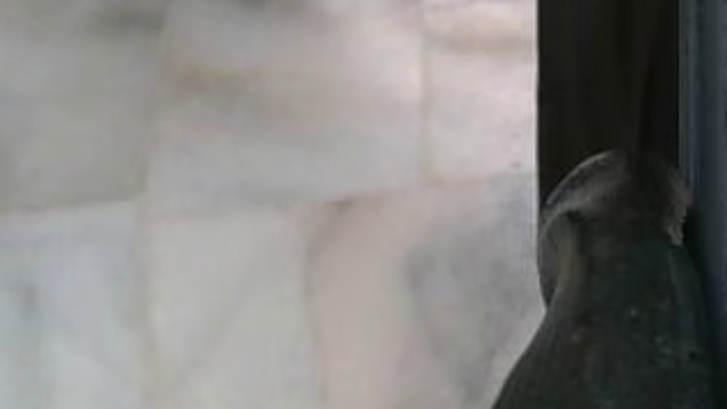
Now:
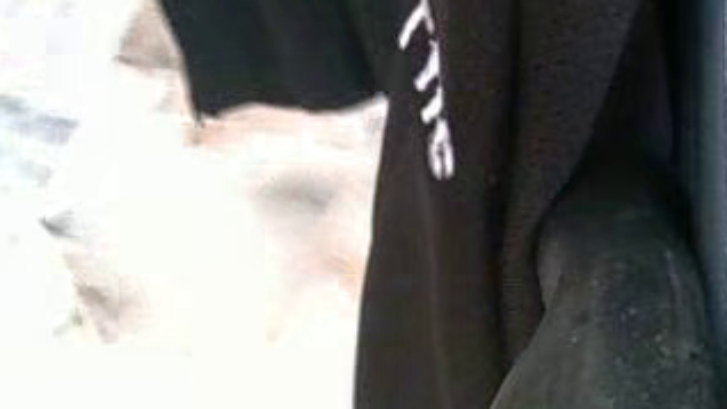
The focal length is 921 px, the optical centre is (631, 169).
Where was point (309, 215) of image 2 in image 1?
[146, 39]
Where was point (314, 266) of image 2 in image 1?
[167, 90]
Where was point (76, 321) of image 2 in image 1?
out of view
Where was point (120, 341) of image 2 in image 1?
out of view
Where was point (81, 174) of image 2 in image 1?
out of view
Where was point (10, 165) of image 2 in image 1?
out of view
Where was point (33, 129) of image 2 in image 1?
out of view
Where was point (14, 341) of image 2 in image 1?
out of view
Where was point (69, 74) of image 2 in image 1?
out of view
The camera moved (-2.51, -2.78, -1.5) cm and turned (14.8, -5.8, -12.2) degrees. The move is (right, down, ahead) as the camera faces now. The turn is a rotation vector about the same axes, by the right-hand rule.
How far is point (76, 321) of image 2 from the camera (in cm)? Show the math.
Match in image 1: out of view, so can't triangulate
Depth by eye ~ 89.9 cm
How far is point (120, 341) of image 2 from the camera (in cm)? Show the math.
Match in image 1: out of view, so can't triangulate
Depth by eye ~ 88.6 cm
